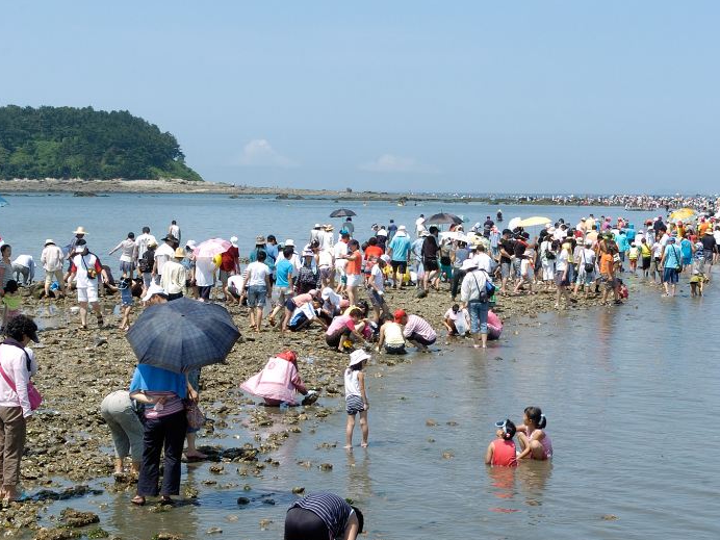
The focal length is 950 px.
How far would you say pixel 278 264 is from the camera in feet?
64.7

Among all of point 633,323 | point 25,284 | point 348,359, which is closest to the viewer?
point 348,359

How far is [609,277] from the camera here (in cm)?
2493

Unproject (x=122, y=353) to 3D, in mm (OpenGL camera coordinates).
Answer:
(-4123, -1449, -16624)

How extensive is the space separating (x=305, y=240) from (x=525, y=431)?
133 feet

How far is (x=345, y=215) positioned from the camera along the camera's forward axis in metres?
32.6

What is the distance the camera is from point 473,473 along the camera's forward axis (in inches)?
413

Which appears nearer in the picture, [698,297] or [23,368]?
[23,368]

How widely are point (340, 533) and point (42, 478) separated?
4.80 metres

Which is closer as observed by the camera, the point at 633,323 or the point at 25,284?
the point at 633,323

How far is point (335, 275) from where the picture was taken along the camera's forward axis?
2287 cm

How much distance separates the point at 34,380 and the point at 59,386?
0.62m

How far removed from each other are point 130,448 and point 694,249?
2448cm

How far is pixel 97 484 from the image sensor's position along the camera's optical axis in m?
9.67

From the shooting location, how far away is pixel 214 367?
1574 cm

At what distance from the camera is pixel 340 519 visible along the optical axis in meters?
6.16

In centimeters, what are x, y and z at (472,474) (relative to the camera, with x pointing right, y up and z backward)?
(126, -229, -1045)

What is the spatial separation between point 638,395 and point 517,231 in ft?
45.6

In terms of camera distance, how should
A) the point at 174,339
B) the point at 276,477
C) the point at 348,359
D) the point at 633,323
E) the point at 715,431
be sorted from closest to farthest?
the point at 174,339
the point at 276,477
the point at 715,431
the point at 348,359
the point at 633,323

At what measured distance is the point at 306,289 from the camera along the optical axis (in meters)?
20.0

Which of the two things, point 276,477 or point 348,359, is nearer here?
point 276,477

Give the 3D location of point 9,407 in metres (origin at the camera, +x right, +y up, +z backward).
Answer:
(-3.15, -1.24, -8.67)

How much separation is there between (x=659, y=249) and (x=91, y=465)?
77.3 feet
